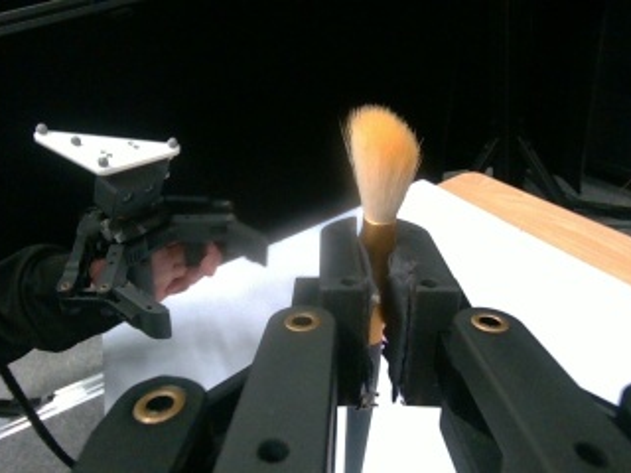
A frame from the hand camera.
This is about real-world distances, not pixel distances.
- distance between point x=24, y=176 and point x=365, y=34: 94.8 centimeters
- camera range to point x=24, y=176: 101.7 centimeters
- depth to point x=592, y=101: 127.8 centimeters
